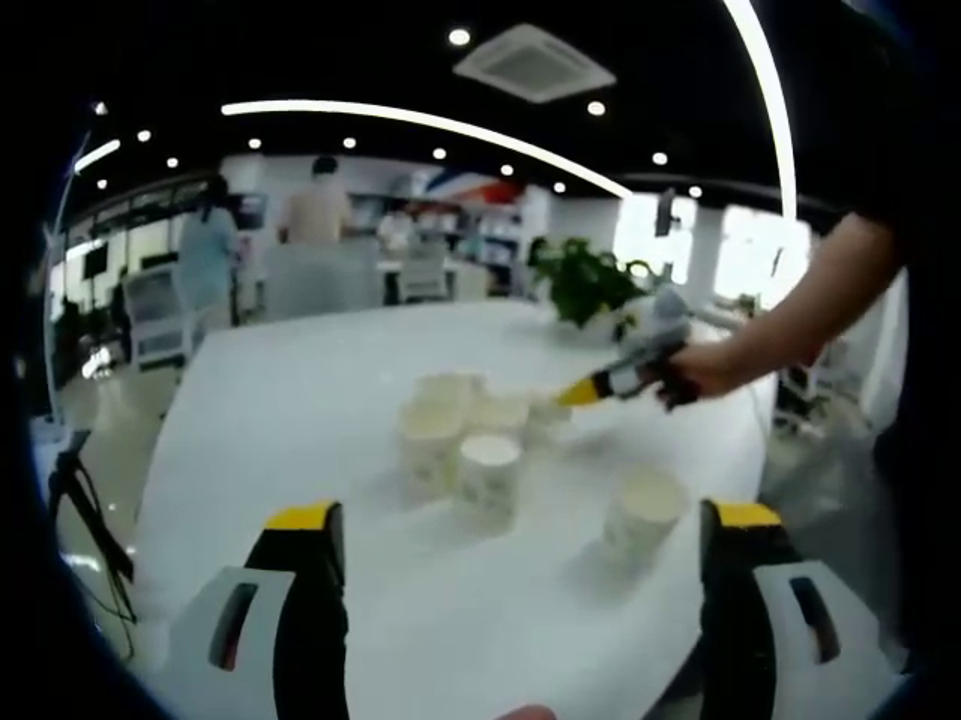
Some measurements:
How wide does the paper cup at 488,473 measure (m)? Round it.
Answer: ~0.05m
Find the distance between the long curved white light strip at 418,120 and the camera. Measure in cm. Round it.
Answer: ~271cm
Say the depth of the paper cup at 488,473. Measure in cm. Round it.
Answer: ~25cm
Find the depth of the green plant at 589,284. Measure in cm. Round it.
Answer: ~82cm
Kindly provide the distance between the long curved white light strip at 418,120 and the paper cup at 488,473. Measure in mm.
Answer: ~3943mm
